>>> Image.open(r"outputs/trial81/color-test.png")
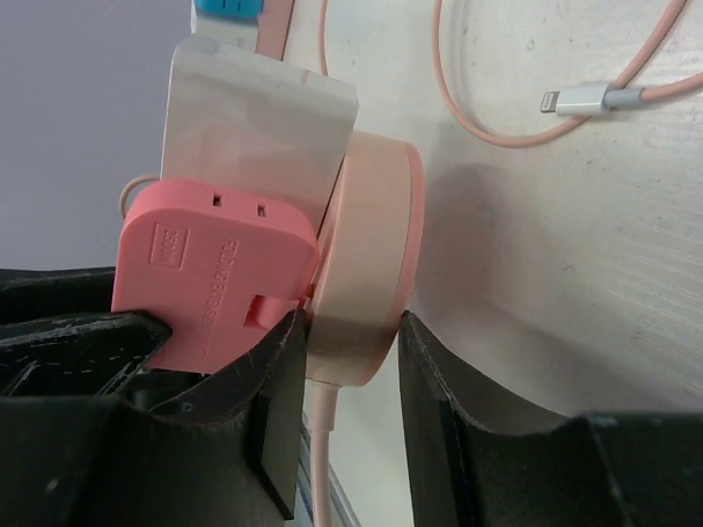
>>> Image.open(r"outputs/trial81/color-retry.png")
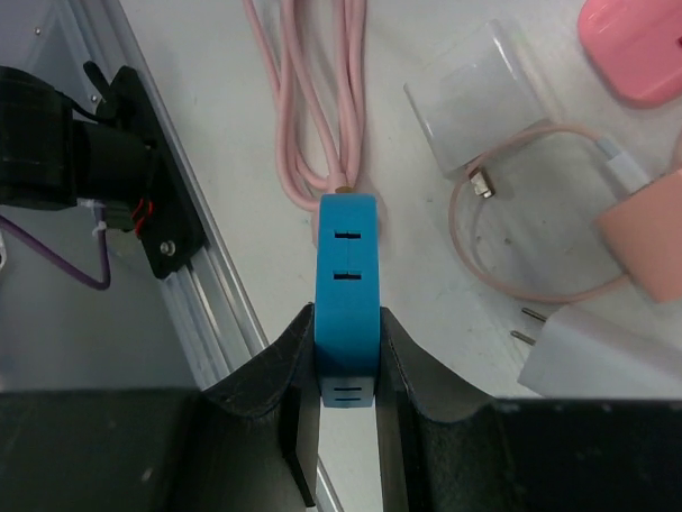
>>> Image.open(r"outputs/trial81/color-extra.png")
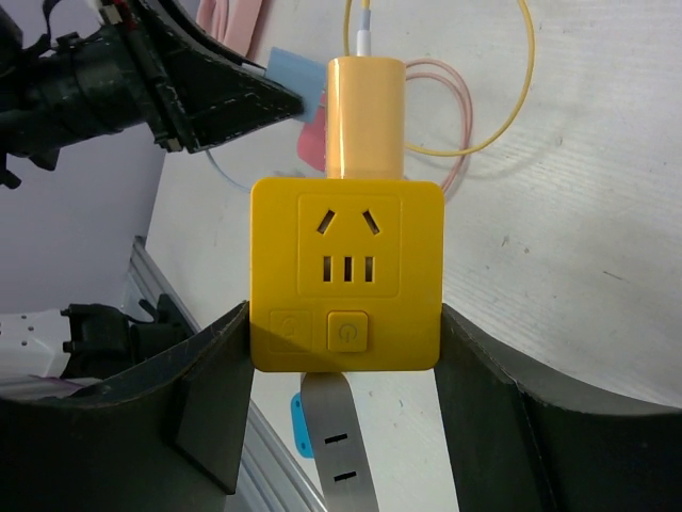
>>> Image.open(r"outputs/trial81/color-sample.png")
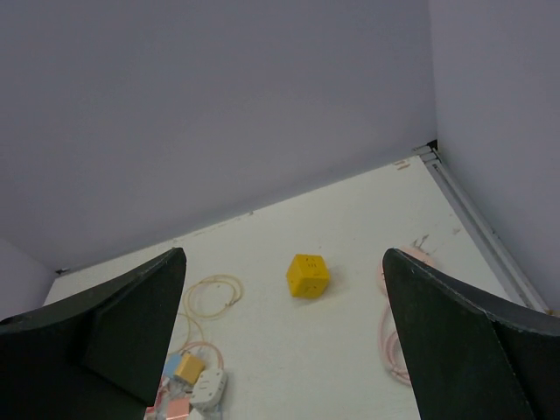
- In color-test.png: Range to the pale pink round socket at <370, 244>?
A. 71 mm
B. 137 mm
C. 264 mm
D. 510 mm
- B
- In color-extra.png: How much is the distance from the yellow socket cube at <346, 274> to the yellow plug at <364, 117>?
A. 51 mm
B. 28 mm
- A
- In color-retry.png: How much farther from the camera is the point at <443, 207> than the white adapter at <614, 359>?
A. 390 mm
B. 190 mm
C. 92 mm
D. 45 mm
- C
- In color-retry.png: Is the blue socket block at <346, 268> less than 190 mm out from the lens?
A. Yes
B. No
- A
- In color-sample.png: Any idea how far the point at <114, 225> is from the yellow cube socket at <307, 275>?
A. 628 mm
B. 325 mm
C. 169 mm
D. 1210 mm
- A
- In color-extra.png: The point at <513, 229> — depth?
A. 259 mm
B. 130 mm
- A
